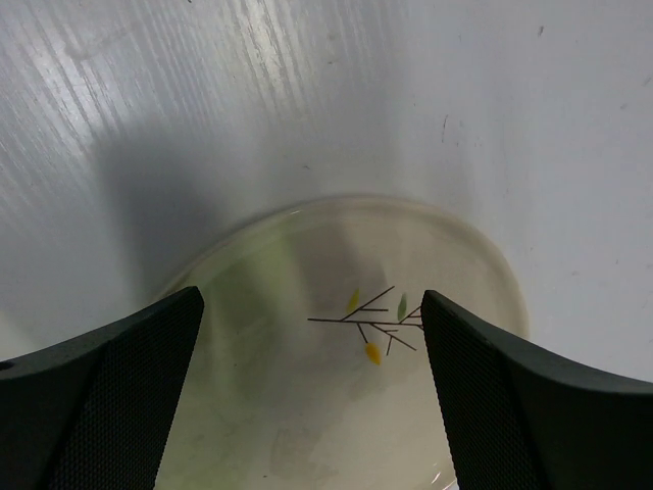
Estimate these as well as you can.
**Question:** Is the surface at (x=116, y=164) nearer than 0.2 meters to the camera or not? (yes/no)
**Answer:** yes

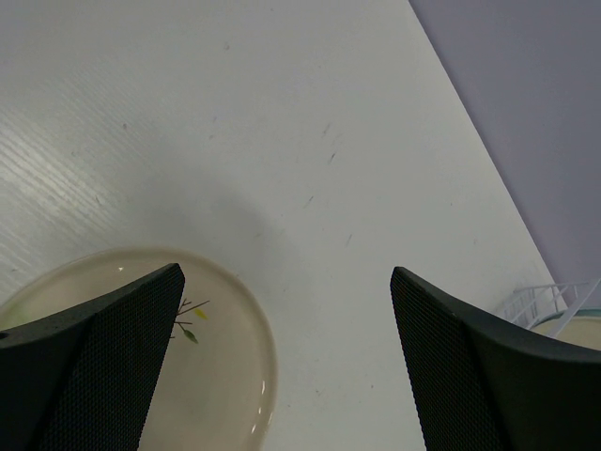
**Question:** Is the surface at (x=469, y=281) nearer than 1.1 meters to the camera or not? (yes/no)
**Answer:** yes

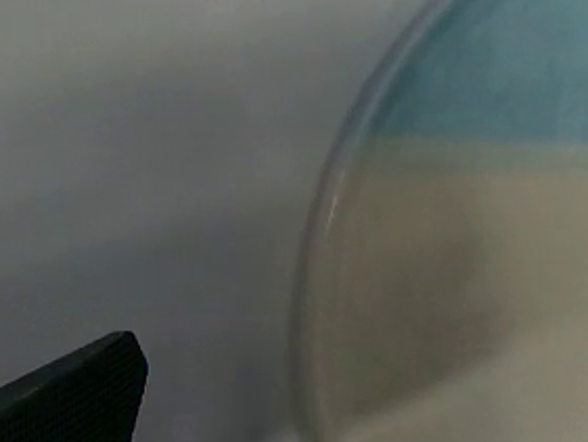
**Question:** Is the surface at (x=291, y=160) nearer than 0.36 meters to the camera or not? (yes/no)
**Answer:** yes

